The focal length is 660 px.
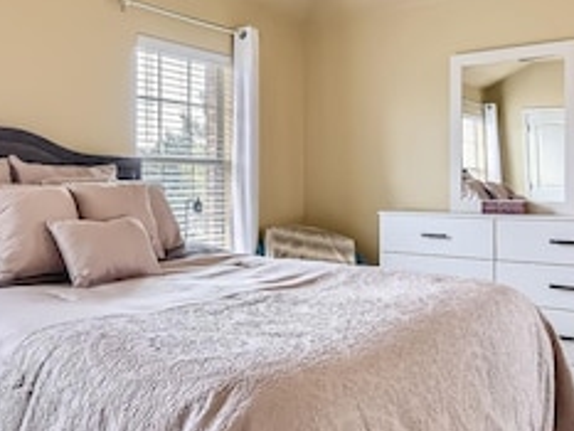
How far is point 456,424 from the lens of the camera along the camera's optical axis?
60.9 inches

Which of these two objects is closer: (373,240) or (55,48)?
(55,48)

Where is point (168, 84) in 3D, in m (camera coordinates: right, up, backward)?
(-0.78, 0.85, -4.15)

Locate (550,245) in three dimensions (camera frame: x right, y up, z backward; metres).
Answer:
(1.48, -0.16, -3.98)

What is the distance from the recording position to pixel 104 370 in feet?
4.40

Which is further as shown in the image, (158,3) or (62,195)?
(158,3)

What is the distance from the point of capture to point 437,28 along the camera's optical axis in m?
4.69

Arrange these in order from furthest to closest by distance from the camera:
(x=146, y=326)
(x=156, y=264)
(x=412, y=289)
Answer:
(x=156, y=264)
(x=412, y=289)
(x=146, y=326)

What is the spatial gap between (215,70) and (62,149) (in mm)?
1507

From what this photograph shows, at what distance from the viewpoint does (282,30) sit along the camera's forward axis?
5.07 m

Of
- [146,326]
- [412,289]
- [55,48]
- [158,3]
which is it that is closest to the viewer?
[146,326]

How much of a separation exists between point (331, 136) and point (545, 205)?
165cm

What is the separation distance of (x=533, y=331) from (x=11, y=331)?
1.57 metres

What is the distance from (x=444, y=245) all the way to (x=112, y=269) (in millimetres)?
2560

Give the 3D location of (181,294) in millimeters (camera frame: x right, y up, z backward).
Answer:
(-348, -247, -2087)

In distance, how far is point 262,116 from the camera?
4893 mm

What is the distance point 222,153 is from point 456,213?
1639 mm

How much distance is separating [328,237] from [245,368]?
3.50 metres

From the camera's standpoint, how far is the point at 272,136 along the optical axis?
500 cm

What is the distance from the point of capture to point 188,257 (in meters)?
2.96

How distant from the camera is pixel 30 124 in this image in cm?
327

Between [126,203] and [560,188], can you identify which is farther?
[560,188]

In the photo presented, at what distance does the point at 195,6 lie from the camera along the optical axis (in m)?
4.28
